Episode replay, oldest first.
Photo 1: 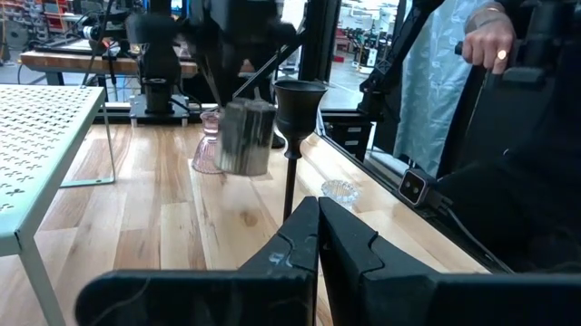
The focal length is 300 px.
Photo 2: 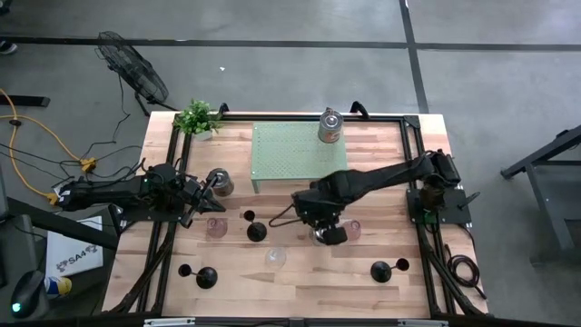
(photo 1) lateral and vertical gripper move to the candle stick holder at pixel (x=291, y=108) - Left 0.4 inches, up 1.1 inches
